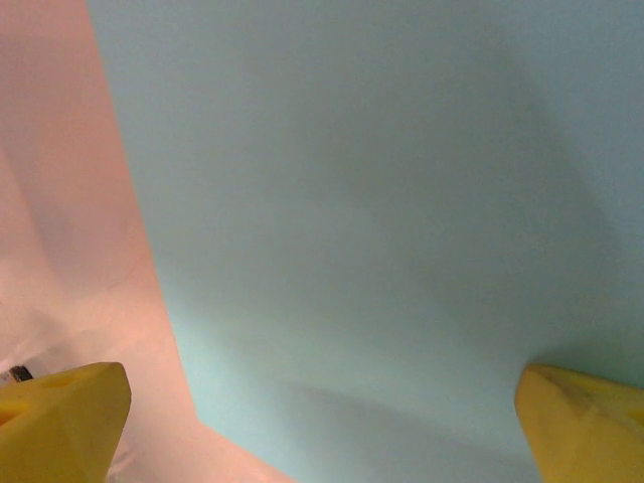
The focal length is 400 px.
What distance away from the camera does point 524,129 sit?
2.89 inches

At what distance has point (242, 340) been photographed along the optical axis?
0.509ft

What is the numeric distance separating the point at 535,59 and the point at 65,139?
192mm

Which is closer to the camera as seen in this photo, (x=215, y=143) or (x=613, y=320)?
(x=613, y=320)

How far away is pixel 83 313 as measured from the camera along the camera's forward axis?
25.4cm

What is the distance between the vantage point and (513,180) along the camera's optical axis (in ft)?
0.255

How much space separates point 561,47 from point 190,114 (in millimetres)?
101

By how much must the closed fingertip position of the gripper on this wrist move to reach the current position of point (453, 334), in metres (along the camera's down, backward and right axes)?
(-0.010, -0.005, 0.032)

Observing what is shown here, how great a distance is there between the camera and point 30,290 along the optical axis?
30.7cm

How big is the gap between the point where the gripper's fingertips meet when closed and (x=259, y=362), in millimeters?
67

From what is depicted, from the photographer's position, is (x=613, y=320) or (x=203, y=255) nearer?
(x=613, y=320)

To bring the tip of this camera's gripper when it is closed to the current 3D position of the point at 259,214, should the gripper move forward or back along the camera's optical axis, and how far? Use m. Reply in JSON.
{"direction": "forward", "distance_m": 0.030}

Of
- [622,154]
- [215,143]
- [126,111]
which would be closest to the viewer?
[622,154]

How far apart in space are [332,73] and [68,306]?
26.0 centimetres

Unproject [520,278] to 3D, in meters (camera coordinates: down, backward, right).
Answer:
(0.008, -0.084, 0.043)

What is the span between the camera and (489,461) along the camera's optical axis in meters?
0.106

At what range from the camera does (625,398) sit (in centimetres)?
7.3

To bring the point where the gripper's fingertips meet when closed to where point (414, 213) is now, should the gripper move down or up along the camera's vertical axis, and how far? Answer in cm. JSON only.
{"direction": "up", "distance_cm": 4.0}

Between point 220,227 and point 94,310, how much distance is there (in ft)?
0.507

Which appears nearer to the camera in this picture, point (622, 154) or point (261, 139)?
point (622, 154)

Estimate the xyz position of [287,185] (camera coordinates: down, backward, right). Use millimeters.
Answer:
(-16, -113, -9)

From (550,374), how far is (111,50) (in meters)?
0.164

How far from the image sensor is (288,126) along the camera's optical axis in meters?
0.105

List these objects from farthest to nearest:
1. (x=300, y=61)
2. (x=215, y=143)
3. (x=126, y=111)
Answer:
(x=126, y=111), (x=215, y=143), (x=300, y=61)

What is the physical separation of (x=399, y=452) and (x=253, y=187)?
96mm

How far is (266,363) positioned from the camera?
0.151 meters

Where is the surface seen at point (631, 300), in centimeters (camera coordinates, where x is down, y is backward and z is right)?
(1.1, -7.3, 5.8)
